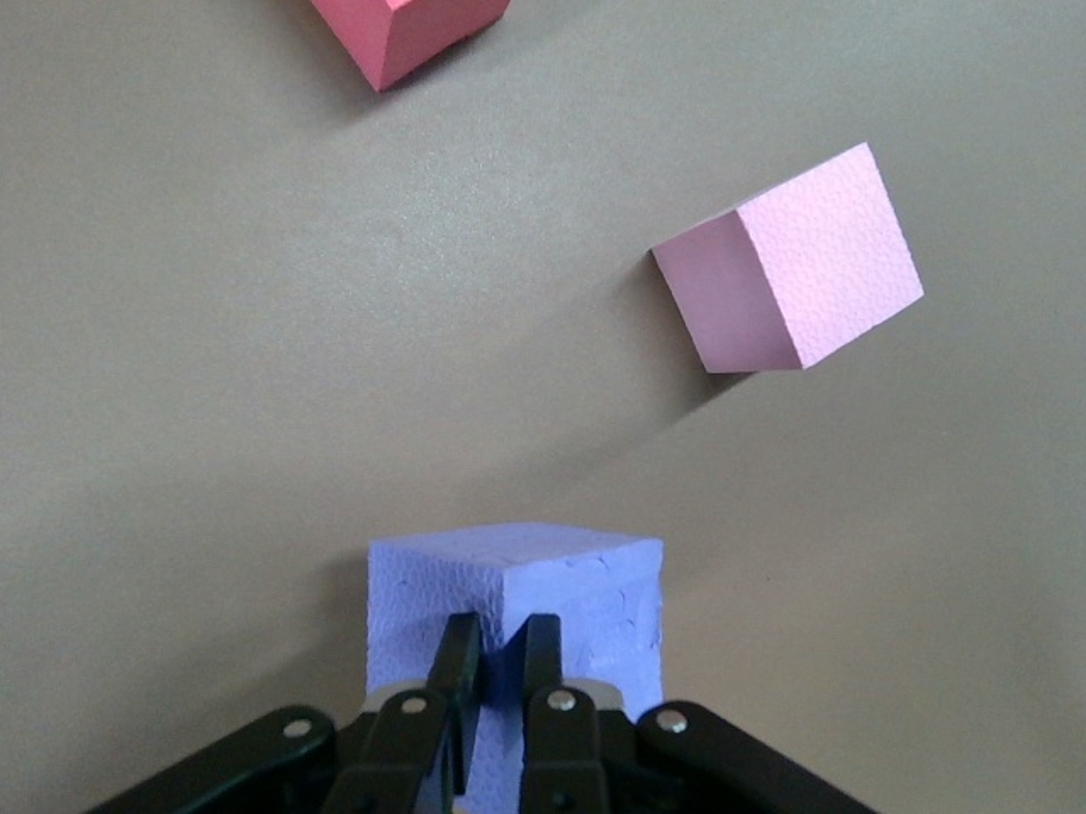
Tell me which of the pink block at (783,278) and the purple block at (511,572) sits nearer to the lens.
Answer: purple block
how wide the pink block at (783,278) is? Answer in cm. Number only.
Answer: 5.8
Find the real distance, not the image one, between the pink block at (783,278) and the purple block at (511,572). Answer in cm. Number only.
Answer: 13.4
